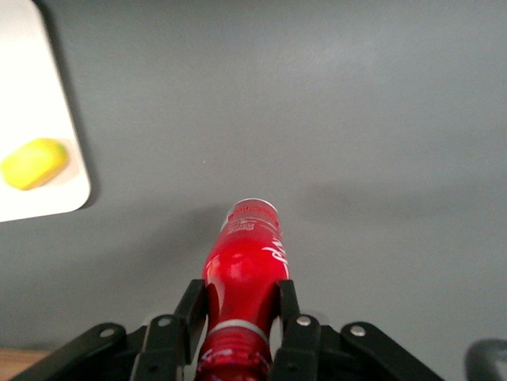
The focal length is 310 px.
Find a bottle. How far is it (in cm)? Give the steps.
Location: (244, 274)
Edge pixels: (207, 288), (276, 292)
Span in pixels = sqrt((276 - 207)**2 + (292 - 288)**2) = 69 px
Actual span ~ 3.2 cm
Depth = focal length * actual span / span in pixels = 310 * 3.2 / 69 = 14.4 cm
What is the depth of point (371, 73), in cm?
38.4
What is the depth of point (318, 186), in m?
0.416
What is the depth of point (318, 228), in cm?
43.2
